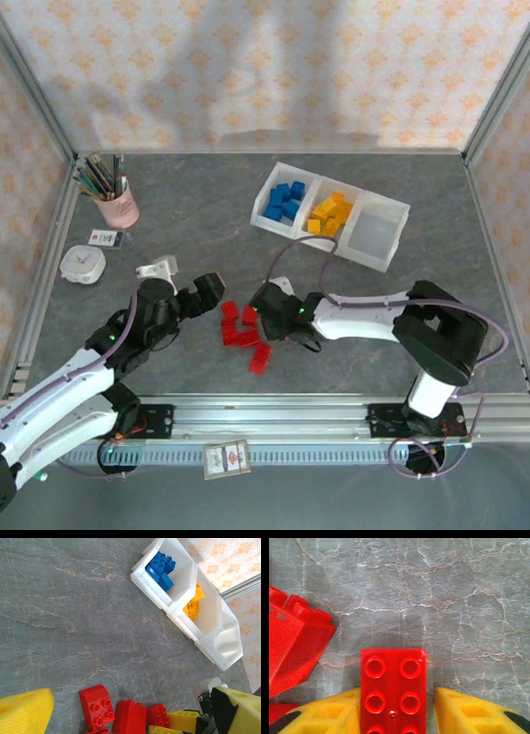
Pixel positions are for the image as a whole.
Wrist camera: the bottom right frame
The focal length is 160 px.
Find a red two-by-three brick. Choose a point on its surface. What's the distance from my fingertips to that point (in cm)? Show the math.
Where the fingertips would meet: pixel (402, 694), depth ≈ 9.3 cm
Red two-by-three brick: pixel (393, 681), depth ≈ 7.2 cm
Forward = object depth − fingertip depth = 7.2 − 9.3 = -2.1 cm
Right of the fingertips ≈ -0.4 cm
Down from the fingertips ≈ -1.4 cm
Total distance = √(forward² + right² + down²) = √((-2.1)² + (-0.4)² + (-1.4)²) = 2.6 cm
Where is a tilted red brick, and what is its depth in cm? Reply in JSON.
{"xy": [293, 647], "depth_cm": 6.7}
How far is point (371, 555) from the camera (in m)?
0.096
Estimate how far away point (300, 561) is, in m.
0.097
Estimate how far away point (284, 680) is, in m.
0.073
